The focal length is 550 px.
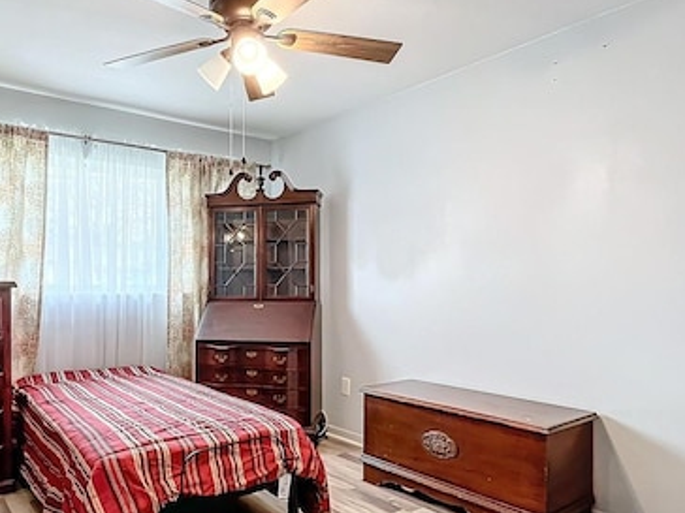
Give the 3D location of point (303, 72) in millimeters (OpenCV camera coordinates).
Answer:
(-265, -1131, 3519)

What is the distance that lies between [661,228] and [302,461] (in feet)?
6.46

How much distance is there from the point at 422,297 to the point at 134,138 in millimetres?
2449

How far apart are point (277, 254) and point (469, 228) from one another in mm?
1561

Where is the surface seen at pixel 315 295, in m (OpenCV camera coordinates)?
(-0.24, 0.33, 4.35)

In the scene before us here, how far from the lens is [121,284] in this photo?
388 centimetres

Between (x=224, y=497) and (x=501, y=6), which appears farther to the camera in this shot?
(x=501, y=6)

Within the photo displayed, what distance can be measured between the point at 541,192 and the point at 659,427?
130 cm

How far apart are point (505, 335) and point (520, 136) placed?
3.70ft

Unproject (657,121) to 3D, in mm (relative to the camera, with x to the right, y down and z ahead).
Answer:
(1416, -602, 2800)

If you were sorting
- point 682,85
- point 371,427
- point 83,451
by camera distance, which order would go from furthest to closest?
point 371,427 → point 682,85 → point 83,451

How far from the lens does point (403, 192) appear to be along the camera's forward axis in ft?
12.9

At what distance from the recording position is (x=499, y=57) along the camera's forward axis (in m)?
3.41

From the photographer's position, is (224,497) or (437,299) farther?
(437,299)

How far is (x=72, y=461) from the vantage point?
2090mm

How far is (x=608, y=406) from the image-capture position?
2873mm

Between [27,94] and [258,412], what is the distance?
2.71m

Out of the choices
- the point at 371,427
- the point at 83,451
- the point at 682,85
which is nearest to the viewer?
the point at 83,451

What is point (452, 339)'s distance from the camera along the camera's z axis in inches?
140

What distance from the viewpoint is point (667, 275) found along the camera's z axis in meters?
2.73

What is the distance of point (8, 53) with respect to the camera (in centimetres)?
299

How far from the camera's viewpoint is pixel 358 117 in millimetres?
4286
